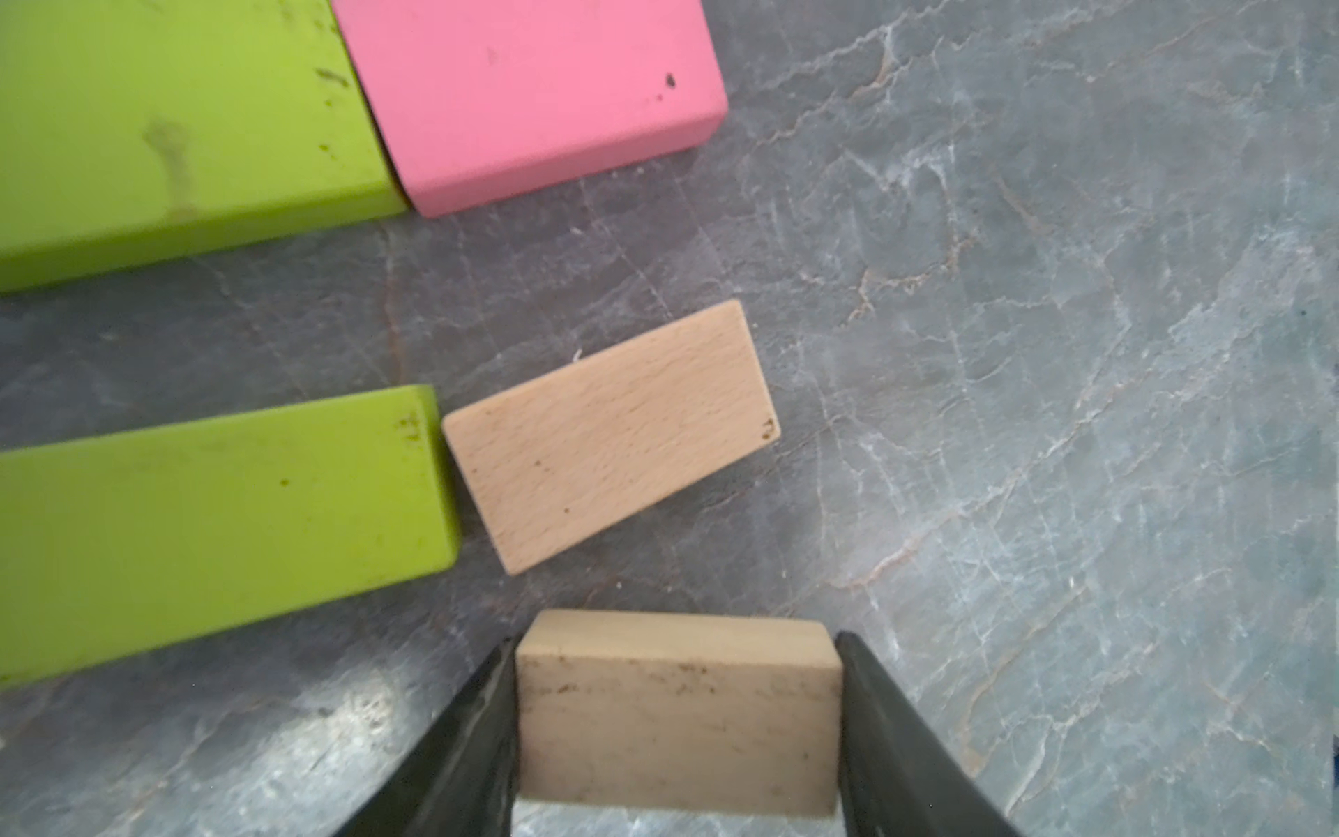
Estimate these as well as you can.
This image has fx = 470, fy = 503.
Question: Tell me if the plain wooden block at [593, 440] would slide into a 5 cm opening without touching the sides. (yes/no)
Answer: Yes

Question: How long is the plain wooden block at [593, 440] at its longest point? Reply in plain English.
Answer: That's around 5.8 cm.

Question: Distance of the green bar at [174, 533] from the lens? Reply in plain English.
Answer: The camera is 6.9 cm from the green bar at [174, 533].

Question: Camera distance of the plain wooden block at [593, 440]? Reply in plain English.
Answer: 8.7 cm.

